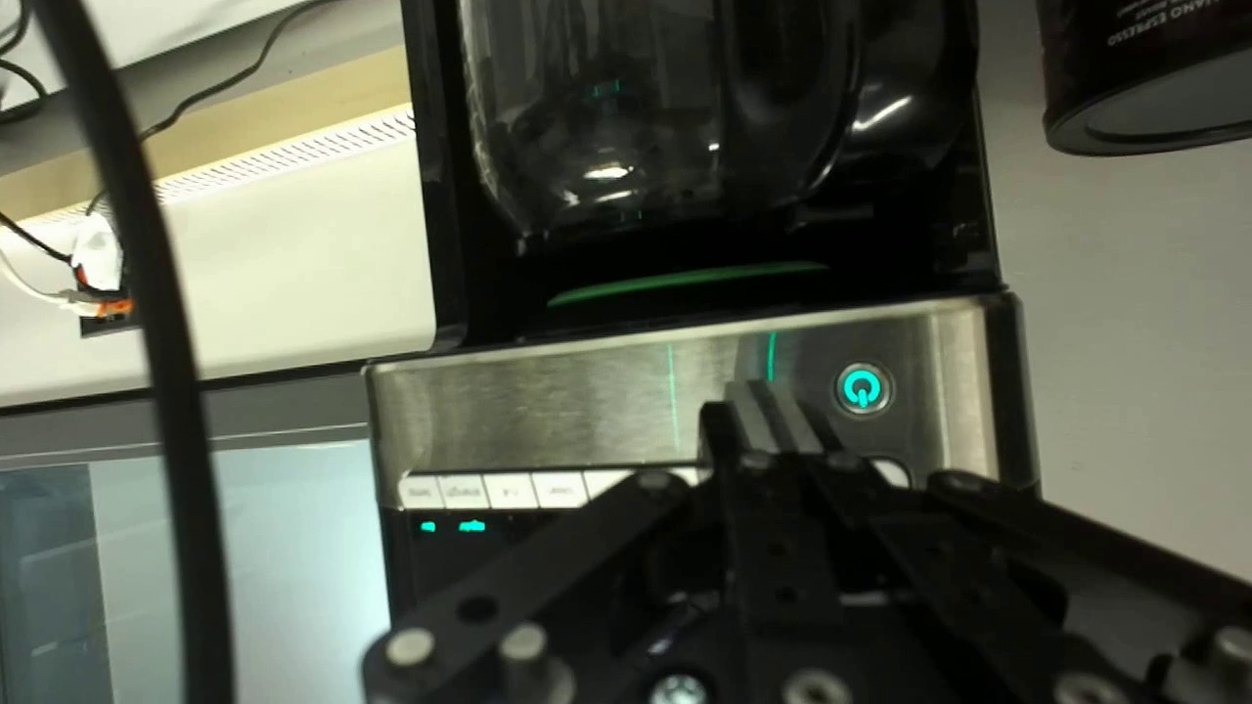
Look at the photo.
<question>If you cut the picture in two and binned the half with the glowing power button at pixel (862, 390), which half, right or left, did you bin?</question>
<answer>Right</answer>
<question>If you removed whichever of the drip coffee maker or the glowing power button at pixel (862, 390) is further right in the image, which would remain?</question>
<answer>The drip coffee maker</answer>
